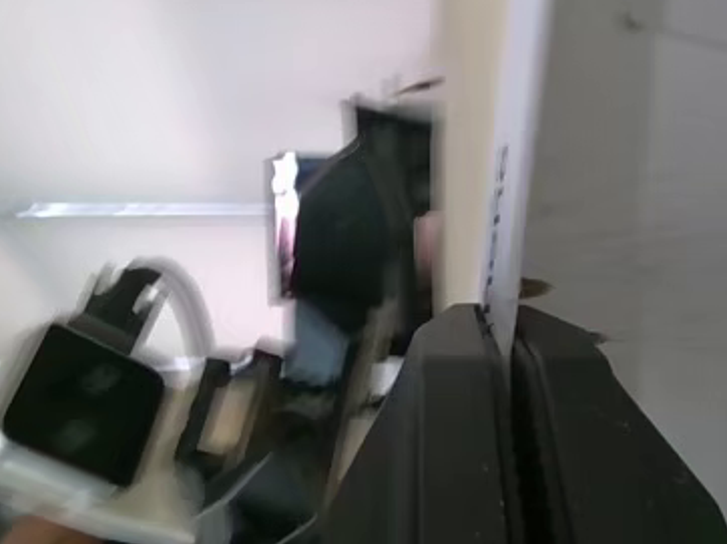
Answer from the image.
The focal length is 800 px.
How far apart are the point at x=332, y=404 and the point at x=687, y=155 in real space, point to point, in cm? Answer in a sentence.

My estimate is 12.2 cm.

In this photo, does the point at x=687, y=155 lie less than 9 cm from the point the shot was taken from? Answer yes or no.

no

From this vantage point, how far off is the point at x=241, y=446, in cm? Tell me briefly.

Looks like 22.3 cm.

